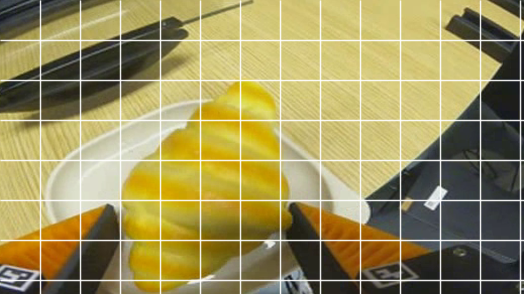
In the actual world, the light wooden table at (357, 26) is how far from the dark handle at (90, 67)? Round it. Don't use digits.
twenty-four centimetres
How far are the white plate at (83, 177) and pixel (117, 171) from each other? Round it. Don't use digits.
two centimetres
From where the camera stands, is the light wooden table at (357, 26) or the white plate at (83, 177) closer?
the white plate
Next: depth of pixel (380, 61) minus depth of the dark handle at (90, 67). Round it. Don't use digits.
eight centimetres
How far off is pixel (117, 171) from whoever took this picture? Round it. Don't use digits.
eighteen centimetres
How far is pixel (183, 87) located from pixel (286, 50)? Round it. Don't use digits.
nine centimetres
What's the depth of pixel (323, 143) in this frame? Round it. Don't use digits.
twenty-one centimetres
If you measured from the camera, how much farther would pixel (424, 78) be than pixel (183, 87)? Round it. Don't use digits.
four centimetres
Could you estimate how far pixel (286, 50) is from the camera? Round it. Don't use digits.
twenty-six centimetres
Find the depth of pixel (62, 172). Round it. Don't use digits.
seventeen centimetres
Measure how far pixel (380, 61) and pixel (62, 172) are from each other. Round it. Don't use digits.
twenty-six centimetres
